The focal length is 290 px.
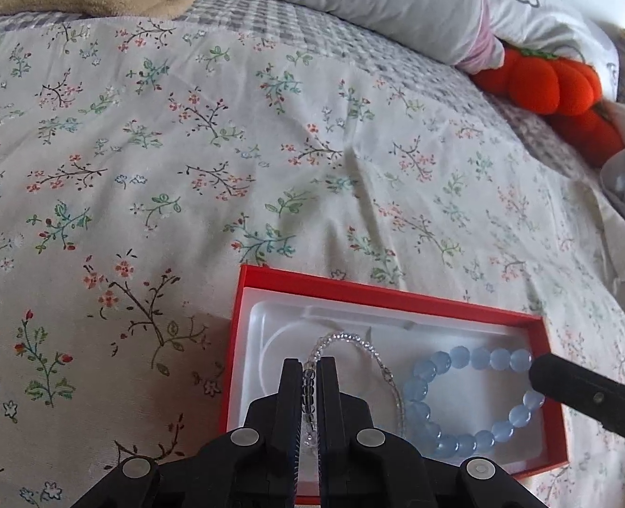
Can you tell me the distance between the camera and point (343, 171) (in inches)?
12.34

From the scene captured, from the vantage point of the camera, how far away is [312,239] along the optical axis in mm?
230

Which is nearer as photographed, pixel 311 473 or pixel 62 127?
pixel 311 473

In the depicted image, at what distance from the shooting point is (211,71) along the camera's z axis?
0.985 ft

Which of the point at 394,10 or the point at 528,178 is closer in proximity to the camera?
the point at 528,178

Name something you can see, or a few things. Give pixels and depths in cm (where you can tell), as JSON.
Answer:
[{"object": "clear bead bracelet", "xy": [351, 339]}, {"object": "blue bead bracelet", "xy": [427, 371]}, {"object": "red box", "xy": [379, 294], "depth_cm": 15.7}]

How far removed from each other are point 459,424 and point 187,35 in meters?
0.398

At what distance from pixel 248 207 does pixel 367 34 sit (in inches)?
20.28

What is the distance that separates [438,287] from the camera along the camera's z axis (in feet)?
0.787

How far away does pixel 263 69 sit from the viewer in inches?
12.25

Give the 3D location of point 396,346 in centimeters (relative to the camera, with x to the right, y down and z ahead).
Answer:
(4.2, 4.5, 16.4)

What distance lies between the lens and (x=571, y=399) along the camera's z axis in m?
0.109

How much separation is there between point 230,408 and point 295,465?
54 millimetres

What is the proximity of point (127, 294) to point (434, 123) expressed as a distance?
1.174ft

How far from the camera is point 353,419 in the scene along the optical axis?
8.4 centimetres

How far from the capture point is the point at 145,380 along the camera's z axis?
0.481ft

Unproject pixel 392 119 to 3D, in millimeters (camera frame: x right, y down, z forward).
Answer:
(86, -147, 351)

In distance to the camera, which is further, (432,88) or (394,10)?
(394,10)
